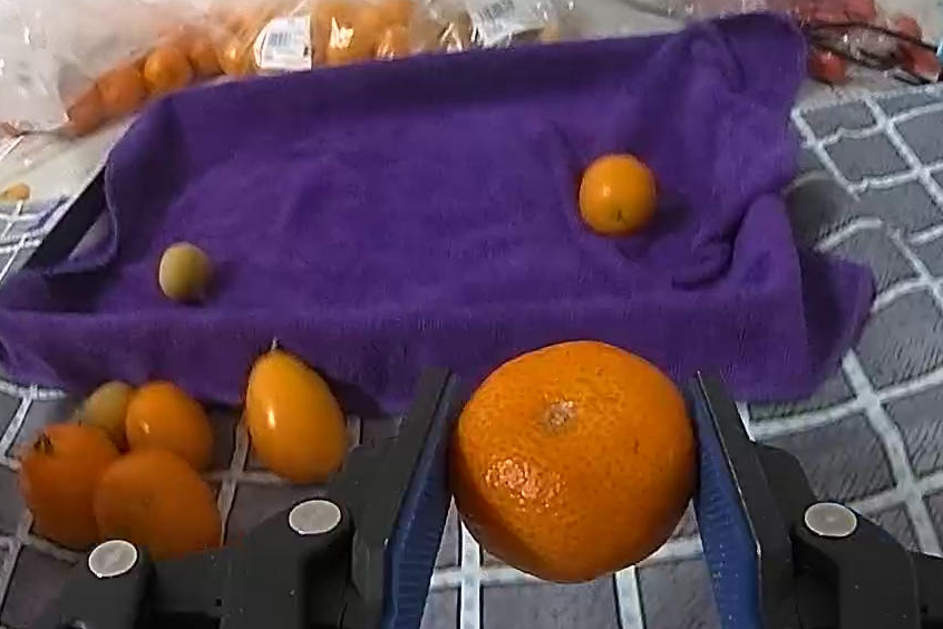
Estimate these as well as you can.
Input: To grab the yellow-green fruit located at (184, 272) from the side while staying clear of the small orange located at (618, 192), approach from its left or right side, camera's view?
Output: left
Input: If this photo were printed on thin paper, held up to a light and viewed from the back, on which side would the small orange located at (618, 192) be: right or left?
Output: left
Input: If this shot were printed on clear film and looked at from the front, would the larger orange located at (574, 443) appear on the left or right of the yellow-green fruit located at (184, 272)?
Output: right
